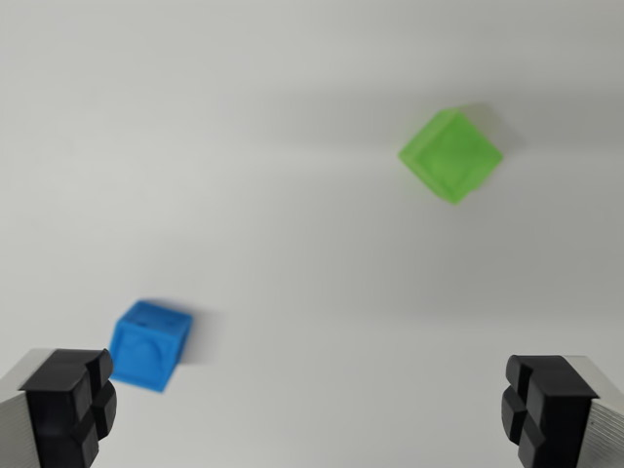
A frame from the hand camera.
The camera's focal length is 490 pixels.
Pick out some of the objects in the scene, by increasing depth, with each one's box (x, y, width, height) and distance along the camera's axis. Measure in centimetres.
- green cube: [400, 108, 102, 96], 40.3 cm
- blue cube: [110, 301, 82, 91], 42.5 cm

